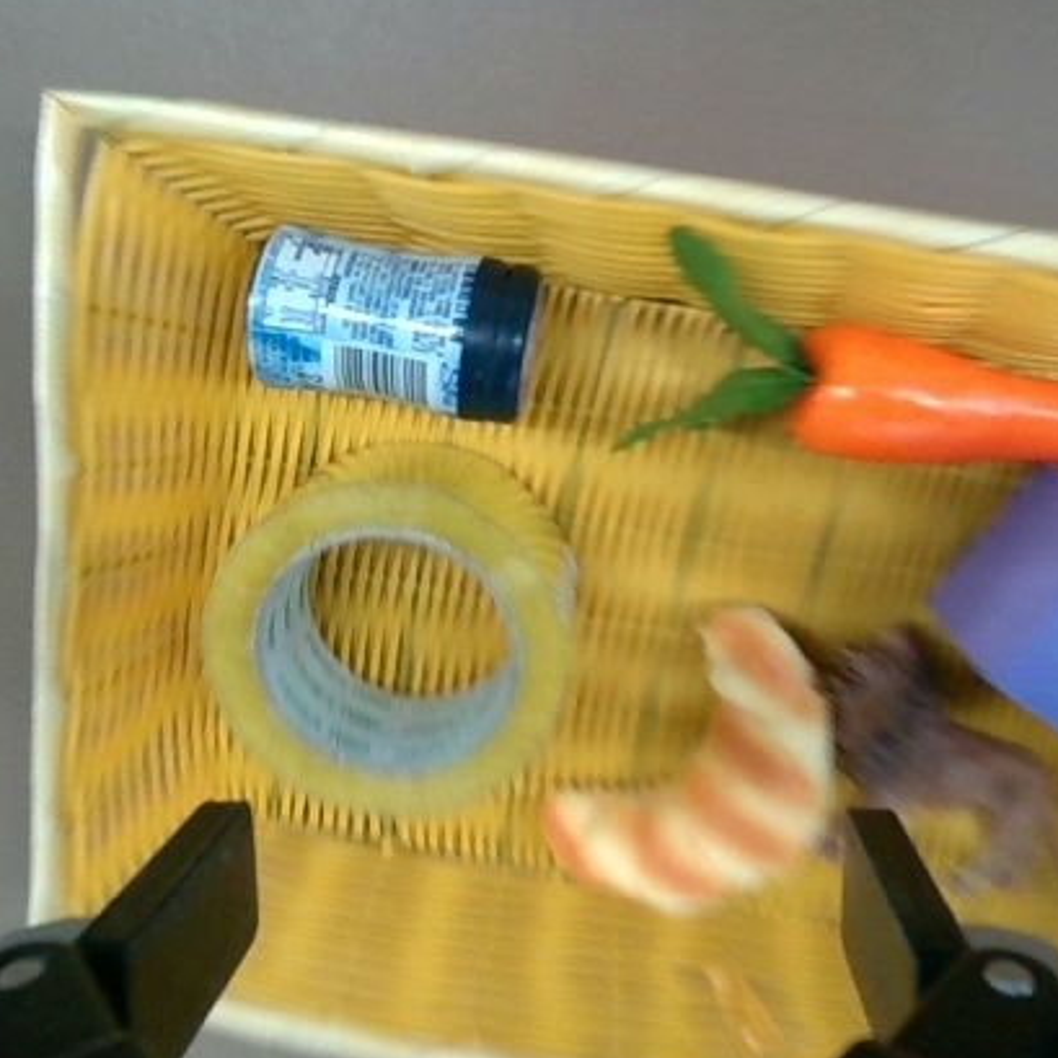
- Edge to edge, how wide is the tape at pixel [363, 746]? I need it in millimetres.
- Roughly 118 millimetres
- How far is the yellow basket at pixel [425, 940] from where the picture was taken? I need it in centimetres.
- Roughly 33.6 centimetres
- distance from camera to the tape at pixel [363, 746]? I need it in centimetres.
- Roughly 32.7 centimetres
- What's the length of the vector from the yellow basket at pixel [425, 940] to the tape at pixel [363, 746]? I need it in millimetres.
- Roughly 71 millimetres
